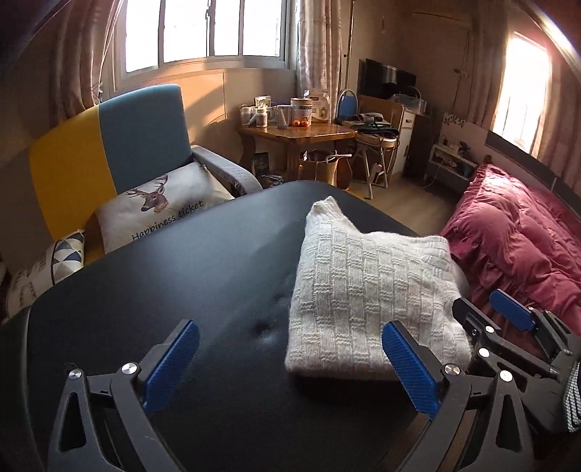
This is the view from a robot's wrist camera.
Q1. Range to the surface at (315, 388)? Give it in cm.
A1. ~23.1 cm

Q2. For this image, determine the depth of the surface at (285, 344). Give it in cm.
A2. ~27.5 cm

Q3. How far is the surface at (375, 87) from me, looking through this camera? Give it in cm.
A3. ~161.1 cm

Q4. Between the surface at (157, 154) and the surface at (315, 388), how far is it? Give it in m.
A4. ~0.974 m

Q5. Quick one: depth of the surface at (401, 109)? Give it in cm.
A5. ~142.5 cm

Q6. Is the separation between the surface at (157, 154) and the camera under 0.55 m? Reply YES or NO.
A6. NO

